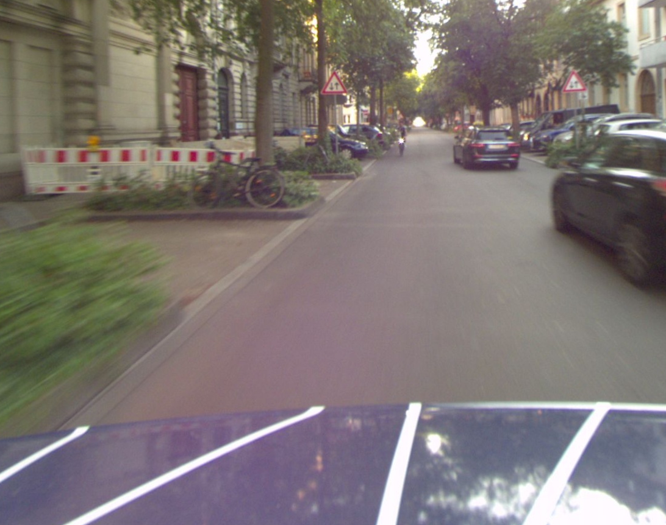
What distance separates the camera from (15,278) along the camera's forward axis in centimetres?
402

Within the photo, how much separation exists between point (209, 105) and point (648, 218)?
20330 mm

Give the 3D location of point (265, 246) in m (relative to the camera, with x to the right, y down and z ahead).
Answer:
(-0.92, -0.28, 8.38)

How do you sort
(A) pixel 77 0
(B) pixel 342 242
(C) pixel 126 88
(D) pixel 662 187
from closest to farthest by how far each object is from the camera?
(D) pixel 662 187
(B) pixel 342 242
(A) pixel 77 0
(C) pixel 126 88

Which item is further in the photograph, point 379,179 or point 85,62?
point 379,179

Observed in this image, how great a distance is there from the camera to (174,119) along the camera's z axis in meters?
19.4

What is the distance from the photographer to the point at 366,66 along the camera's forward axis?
26430 millimetres

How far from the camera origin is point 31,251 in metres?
4.56

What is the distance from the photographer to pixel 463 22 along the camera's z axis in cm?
2718

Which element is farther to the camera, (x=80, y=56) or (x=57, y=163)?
(x=80, y=56)

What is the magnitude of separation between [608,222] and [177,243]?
6110 mm

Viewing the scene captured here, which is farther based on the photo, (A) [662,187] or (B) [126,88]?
(B) [126,88]

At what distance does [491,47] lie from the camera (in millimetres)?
28366

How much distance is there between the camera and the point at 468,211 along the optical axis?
1016 cm

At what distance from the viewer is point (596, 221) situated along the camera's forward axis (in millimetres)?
5787

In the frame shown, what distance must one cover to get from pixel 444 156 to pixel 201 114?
11.0m

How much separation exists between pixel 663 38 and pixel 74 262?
85.1ft

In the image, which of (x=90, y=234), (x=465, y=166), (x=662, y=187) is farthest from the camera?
(x=465, y=166)

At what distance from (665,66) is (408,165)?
39.5 feet

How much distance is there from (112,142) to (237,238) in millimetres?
7895

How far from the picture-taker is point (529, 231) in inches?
319

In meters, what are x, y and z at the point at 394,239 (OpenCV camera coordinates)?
(0.94, -0.35, 8.22)

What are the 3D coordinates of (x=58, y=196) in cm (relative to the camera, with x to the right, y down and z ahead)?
(-546, -145, 1219)
